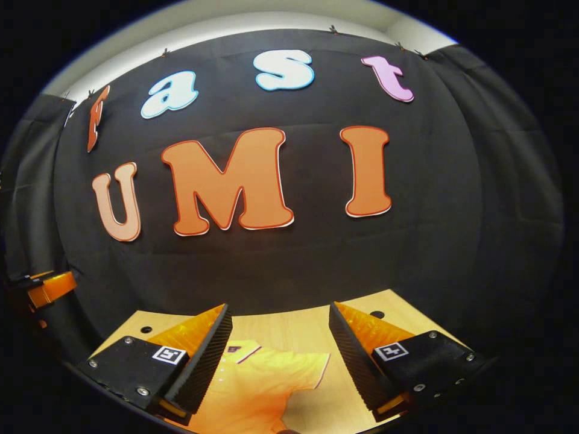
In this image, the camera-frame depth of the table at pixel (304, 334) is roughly 0.483 m.
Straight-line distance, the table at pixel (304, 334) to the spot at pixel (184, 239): 0.494 m.
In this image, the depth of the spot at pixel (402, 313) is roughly 0.476 m.
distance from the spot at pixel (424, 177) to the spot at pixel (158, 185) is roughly 0.863 m
